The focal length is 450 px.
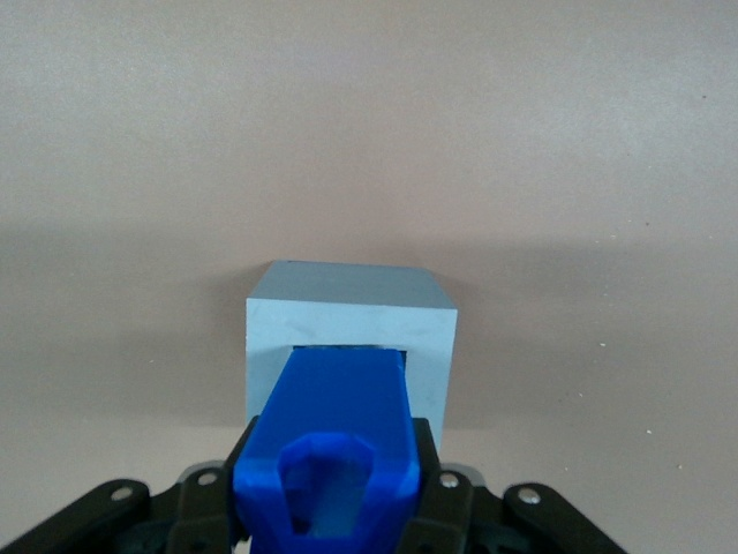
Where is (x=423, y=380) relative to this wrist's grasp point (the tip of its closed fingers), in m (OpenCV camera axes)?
(0.032, -0.007, 0.044)

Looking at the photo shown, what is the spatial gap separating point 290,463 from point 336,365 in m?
0.053

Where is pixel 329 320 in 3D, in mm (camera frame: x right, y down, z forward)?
(-19, 18, 187)

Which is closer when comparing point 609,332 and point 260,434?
point 260,434

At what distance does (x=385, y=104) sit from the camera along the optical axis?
9.64 inches

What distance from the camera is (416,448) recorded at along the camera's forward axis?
121 millimetres

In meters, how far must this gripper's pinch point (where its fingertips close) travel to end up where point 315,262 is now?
0.127

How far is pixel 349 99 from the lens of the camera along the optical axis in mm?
243

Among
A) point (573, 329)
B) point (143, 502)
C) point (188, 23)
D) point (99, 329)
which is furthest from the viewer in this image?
point (573, 329)

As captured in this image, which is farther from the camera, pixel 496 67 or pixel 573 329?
pixel 573 329

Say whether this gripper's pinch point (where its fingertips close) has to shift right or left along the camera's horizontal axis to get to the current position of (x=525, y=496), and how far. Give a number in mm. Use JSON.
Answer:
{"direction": "right", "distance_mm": 43}

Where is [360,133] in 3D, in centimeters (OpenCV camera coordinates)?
(-0.8, -8.0, 24.7)

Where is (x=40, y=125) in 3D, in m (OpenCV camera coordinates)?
(-0.177, -0.081, 0.234)

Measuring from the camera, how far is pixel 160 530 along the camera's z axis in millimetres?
81

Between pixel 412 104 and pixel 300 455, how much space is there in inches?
7.78

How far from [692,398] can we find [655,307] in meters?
0.077

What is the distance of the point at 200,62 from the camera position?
23.3 centimetres

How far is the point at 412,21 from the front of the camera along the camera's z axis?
0.236 m

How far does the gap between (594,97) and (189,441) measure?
0.323 m

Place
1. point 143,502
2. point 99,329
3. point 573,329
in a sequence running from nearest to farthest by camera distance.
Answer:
point 143,502
point 99,329
point 573,329

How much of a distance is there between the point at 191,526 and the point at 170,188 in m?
0.206

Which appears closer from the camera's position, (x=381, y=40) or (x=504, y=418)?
(x=381, y=40)

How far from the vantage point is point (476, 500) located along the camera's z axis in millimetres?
104

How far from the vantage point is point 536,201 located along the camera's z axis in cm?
26.4

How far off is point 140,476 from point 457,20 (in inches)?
13.23

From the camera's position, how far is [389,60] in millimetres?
240

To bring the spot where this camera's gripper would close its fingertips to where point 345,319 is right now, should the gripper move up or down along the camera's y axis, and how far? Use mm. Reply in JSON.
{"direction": "up", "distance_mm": 36}
